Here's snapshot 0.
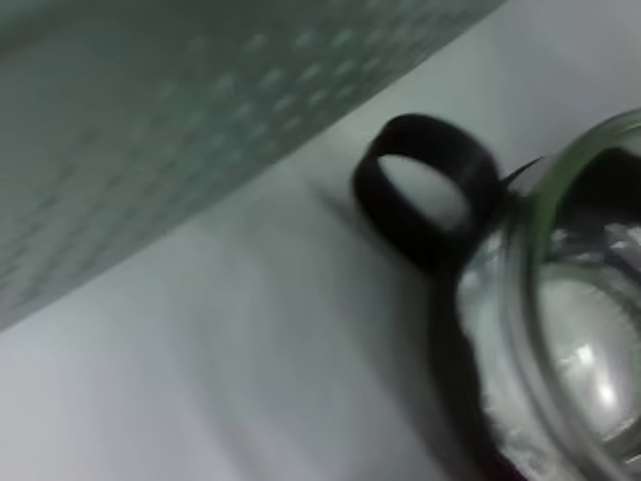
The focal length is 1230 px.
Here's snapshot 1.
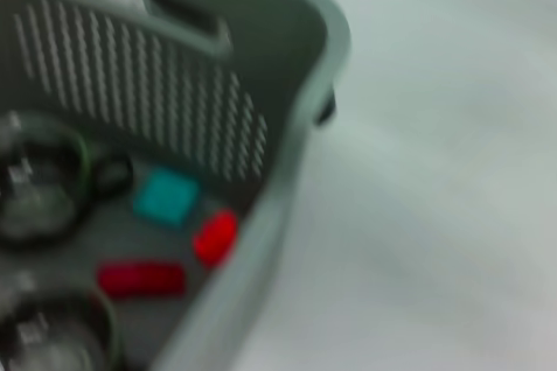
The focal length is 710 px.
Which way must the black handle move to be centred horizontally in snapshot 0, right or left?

Left

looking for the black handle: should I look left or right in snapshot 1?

Left

